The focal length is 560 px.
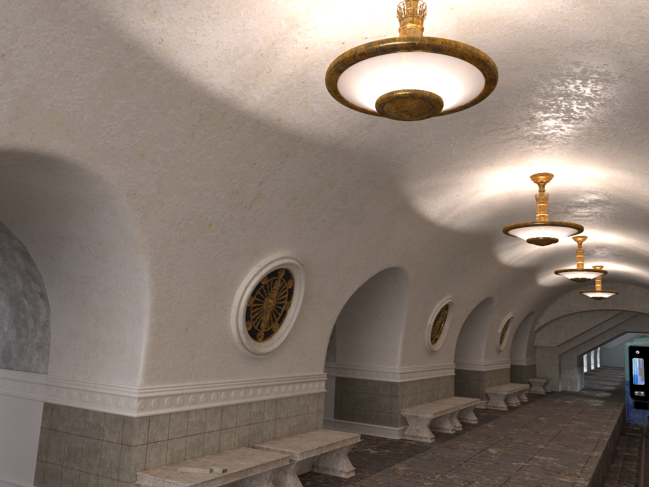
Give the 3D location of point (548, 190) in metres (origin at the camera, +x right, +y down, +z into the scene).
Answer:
(3.30, -0.78, 8.28)

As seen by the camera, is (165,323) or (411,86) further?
(165,323)

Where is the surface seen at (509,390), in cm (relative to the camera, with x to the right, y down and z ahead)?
(495, 393, 1506)

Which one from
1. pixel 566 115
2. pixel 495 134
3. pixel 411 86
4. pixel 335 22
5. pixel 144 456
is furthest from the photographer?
pixel 495 134

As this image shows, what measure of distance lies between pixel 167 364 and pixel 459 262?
22.2ft

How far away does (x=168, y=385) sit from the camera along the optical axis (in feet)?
17.1

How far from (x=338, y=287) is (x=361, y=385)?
3435 millimetres

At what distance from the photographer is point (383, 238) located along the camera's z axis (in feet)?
25.6

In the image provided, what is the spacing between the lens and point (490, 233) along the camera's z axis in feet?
33.1

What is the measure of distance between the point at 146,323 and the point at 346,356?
615 cm

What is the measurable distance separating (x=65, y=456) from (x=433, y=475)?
4519mm

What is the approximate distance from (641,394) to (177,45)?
53.9 ft

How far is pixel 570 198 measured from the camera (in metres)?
8.67

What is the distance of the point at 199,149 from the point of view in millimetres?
4531

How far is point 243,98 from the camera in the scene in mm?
4353

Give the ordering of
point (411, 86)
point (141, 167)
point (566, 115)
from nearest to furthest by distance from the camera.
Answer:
1. point (411, 86)
2. point (141, 167)
3. point (566, 115)

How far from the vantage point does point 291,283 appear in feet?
21.7

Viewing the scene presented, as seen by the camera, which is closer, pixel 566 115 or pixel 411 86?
pixel 411 86

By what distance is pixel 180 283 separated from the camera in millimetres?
5182

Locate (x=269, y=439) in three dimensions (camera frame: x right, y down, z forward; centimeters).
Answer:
(-65, 228, 656)

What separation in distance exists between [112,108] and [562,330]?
2070 centimetres

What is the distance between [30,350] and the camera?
5759 mm
